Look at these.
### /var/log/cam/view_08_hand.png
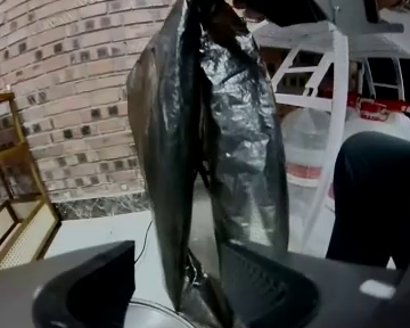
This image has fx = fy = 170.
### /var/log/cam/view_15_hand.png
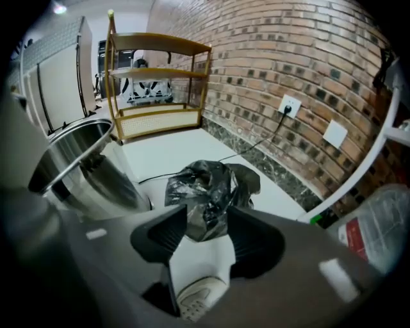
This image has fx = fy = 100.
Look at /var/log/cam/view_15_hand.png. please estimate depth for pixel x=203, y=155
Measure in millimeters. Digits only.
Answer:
592
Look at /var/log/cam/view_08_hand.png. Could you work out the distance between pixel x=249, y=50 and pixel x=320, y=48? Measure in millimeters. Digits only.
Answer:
584
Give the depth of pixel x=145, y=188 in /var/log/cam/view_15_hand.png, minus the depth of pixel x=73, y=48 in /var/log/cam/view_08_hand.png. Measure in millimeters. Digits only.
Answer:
-111
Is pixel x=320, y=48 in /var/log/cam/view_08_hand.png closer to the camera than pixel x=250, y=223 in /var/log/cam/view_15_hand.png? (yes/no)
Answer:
no
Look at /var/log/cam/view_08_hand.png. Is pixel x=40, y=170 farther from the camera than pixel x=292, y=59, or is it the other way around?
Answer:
pixel x=40, y=170
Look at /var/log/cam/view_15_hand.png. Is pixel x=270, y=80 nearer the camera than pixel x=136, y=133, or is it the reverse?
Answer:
pixel x=270, y=80
